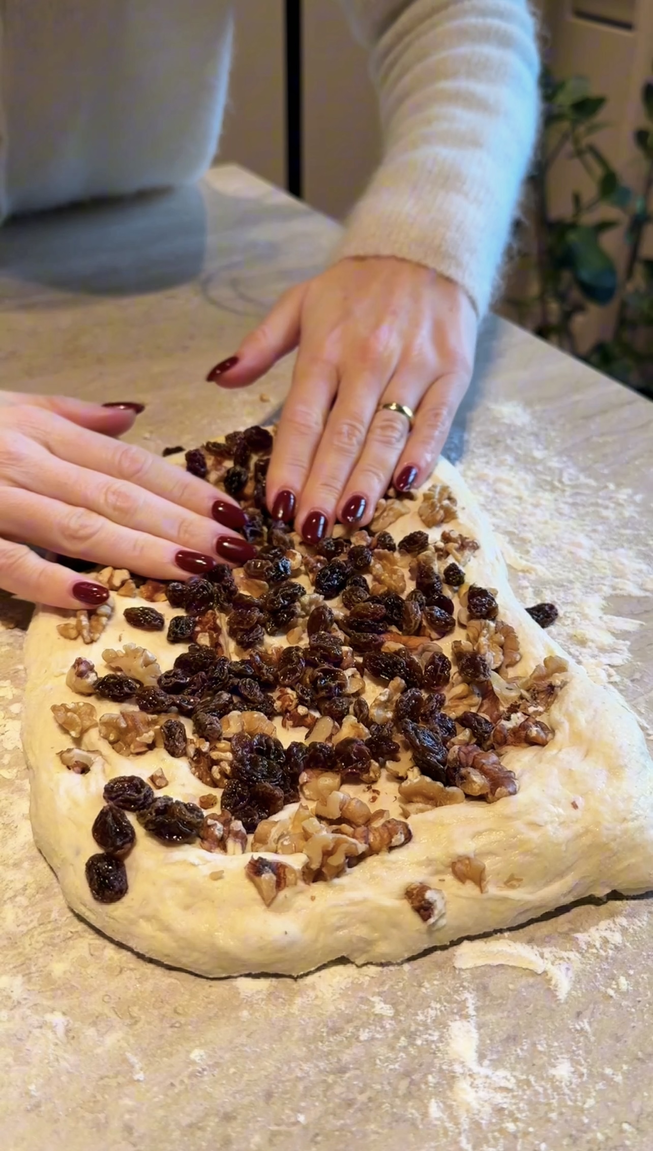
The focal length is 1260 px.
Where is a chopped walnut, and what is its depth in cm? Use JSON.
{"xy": [480, 773], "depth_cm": 37.8}
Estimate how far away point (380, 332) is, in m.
0.488
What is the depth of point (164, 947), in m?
0.358
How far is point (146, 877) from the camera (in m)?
0.361
